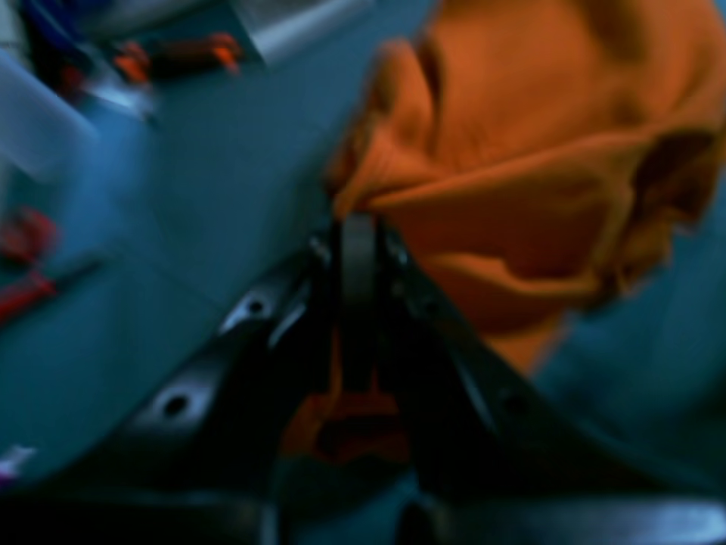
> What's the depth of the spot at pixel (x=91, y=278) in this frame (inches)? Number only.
12.8
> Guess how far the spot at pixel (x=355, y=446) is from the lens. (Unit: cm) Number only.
21.8
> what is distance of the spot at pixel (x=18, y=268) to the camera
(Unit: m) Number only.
0.352
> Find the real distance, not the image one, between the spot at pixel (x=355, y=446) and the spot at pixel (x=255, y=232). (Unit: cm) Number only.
16.9
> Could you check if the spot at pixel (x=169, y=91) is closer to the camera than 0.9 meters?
Yes
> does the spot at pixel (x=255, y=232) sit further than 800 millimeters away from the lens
No
